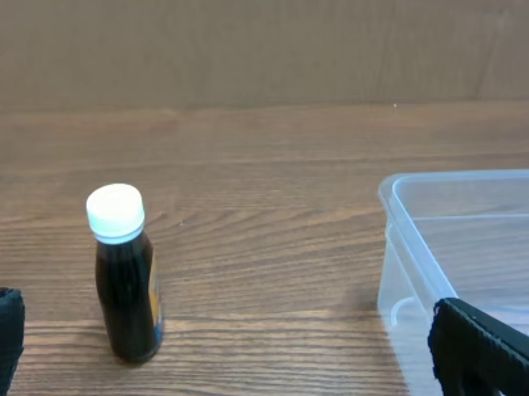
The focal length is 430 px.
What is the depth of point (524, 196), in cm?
27.2
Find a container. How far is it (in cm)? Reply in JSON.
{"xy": [515, 240], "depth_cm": 28.9}
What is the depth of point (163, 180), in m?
0.453
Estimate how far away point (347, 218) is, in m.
0.391
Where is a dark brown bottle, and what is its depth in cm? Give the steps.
Pixel: (126, 272)
Edge pixels: (95, 277), (155, 270)
Size in pixels = √((155 - 95)² + (277 - 270)²) = 60 px
Real size ≈ 3.3 cm
Depth = focal length × real size / size in pixels = 430 × 3.3 / 60 = 23.6 cm
